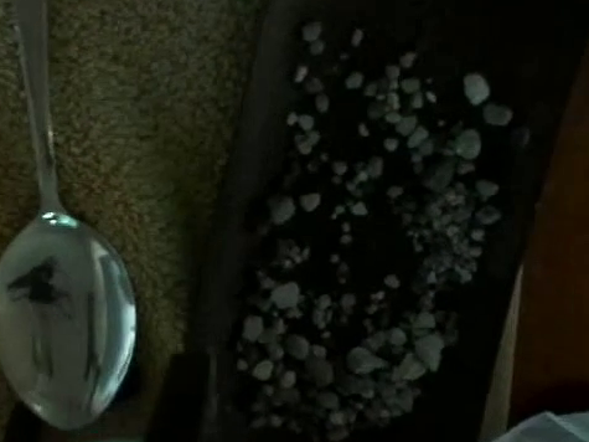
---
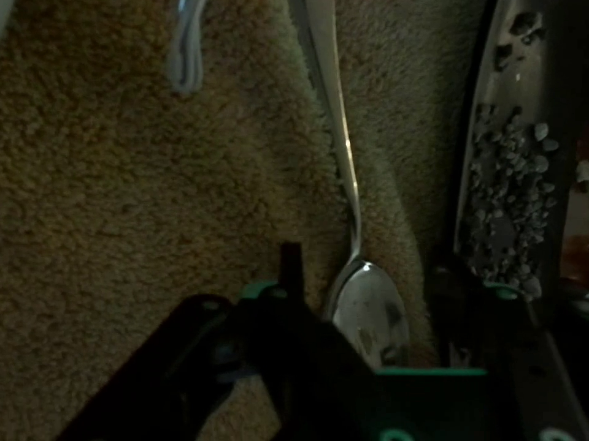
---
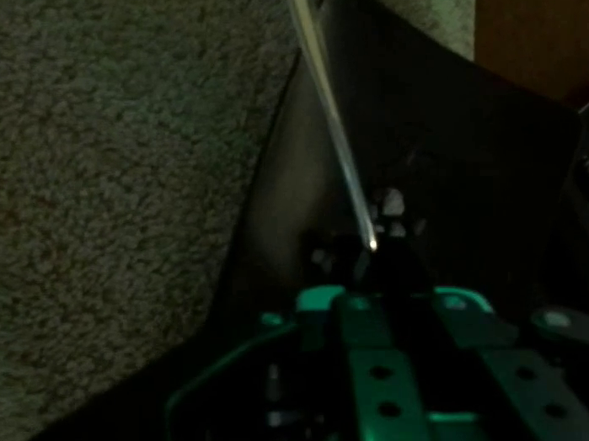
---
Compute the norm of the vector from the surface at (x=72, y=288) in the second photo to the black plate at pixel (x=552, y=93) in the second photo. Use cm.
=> ~24.5 cm
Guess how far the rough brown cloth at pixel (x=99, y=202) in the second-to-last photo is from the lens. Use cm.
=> ~13.2 cm
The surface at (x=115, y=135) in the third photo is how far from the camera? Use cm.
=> ~16.2 cm
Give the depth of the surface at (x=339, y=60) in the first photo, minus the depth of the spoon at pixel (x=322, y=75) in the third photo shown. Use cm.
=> 11.0 cm
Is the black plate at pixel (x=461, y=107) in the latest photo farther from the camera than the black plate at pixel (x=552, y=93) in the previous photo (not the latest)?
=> no
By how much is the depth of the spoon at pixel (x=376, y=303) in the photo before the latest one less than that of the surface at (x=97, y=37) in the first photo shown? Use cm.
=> 8.5 cm
